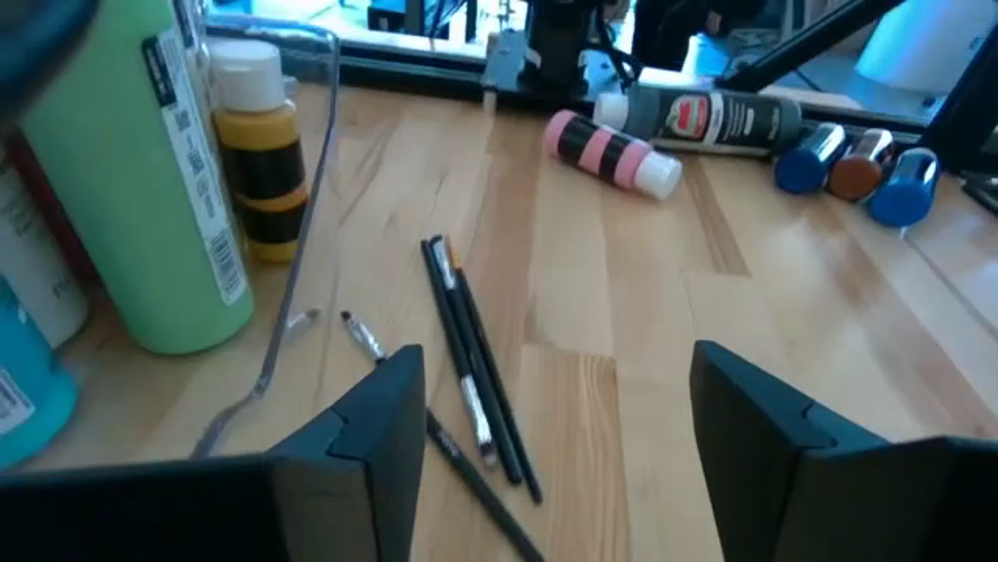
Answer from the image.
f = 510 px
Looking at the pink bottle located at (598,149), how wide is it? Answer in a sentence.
For the pink bottle located at (598,149), the width is 3.3 cm.
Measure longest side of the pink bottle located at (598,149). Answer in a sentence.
The estimate for the length of the pink bottle located at (598,149) is 10.3 cm.
